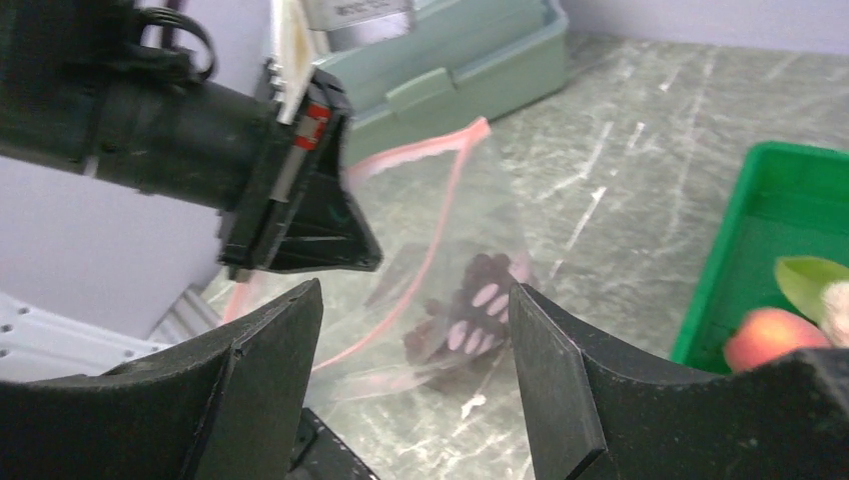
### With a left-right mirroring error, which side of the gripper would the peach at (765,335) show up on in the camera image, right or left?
left

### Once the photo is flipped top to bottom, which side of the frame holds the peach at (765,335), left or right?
right

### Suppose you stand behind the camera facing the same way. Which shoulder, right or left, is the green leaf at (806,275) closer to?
right

